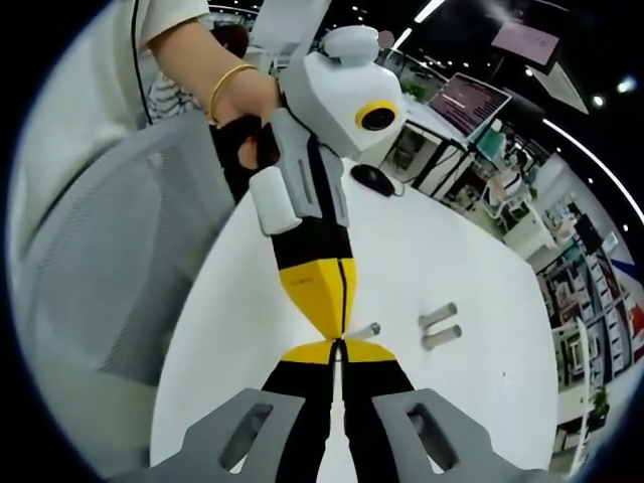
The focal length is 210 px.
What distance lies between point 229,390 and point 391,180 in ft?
1.79

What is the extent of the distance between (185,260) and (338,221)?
0.22 m

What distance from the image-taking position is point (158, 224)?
0.18 m

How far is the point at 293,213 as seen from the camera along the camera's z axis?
95 millimetres

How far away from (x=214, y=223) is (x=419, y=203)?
46.3 cm

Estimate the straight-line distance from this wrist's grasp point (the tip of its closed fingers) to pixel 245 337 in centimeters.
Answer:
13.1

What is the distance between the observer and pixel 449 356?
0.28 m

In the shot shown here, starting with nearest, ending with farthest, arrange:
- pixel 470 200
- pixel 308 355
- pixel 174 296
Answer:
pixel 308 355 < pixel 174 296 < pixel 470 200

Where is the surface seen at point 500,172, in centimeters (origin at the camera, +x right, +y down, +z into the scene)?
(166.0, -72.4, 153.2)

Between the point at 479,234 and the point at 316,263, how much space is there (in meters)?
0.68

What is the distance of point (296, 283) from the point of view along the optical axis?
10.5cm

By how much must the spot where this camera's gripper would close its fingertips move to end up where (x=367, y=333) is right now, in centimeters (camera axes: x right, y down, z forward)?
(3.1, 2.6, 7.3)

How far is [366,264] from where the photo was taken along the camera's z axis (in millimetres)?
326

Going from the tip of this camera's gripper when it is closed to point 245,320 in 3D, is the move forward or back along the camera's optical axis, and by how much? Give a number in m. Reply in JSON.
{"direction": "forward", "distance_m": 0.088}

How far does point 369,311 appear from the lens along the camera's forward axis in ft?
0.91

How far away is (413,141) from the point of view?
2.19 metres

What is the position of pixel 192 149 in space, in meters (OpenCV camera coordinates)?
(-0.170, -0.117, 0.199)

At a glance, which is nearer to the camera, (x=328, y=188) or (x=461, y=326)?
(x=328, y=188)

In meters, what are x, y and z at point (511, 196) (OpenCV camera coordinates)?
(1.850, -0.508, 1.585)

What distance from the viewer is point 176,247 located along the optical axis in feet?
0.70

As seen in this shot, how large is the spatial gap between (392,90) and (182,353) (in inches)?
11.35

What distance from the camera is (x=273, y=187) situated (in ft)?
0.30

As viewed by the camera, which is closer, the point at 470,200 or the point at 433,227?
the point at 433,227

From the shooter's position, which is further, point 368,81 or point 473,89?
point 473,89

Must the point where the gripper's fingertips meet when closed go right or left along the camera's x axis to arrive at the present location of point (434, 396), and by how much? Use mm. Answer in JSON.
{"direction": "right", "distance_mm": 28}

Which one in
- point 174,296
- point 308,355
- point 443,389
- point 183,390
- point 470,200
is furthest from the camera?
point 470,200

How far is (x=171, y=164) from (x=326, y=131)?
0.612 ft
